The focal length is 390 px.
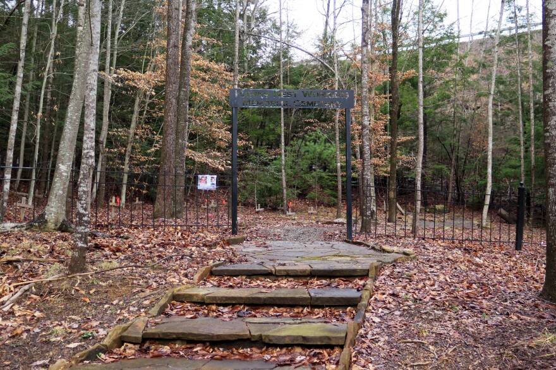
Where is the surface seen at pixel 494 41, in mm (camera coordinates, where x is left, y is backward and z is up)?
(-9415, -16797, 6254)

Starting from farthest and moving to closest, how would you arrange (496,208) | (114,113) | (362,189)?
(496,208) → (114,113) → (362,189)

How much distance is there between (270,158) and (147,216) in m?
9.93

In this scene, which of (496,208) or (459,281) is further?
(496,208)

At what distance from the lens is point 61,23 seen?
16.6 m

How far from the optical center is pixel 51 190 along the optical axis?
6770 millimetres

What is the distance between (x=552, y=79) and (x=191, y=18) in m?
8.93

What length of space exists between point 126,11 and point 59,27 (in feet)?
11.8

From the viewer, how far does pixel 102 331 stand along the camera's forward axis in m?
3.56

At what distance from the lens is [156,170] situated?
1770 centimetres

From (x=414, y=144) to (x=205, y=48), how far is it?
42.7 ft

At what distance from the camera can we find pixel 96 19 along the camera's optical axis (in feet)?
15.8

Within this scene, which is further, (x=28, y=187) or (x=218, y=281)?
(x=28, y=187)

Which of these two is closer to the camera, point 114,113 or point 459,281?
point 459,281

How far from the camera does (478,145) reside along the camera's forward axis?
74.8 feet

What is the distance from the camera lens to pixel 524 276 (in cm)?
594

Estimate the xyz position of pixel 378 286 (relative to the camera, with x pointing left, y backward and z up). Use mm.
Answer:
(-1260, -4828, -1276)

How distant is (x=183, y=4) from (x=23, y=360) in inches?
599

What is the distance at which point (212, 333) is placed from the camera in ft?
11.6

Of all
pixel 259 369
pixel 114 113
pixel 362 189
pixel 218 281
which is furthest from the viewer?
pixel 114 113

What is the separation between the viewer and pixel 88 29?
5.50 metres

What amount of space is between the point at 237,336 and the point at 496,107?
23730mm

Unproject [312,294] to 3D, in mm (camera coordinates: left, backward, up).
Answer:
(-387, -4336, -1231)
